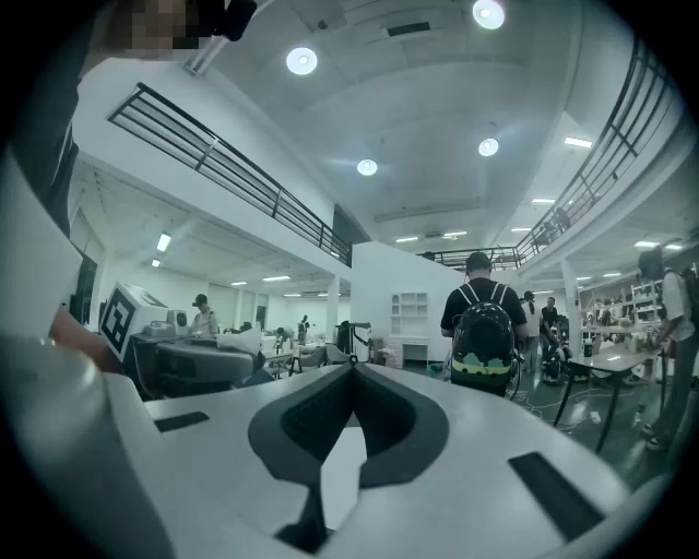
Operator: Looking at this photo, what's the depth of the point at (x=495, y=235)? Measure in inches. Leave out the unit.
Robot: 315.2
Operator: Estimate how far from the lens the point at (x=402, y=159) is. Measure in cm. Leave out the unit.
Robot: 534.6
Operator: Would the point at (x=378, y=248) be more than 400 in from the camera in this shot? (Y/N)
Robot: N.
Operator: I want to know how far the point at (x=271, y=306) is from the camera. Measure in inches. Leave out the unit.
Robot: 383.7
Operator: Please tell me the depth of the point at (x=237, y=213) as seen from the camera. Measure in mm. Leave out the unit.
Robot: 2757
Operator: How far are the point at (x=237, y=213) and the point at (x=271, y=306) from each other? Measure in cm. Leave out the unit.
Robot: 808.5
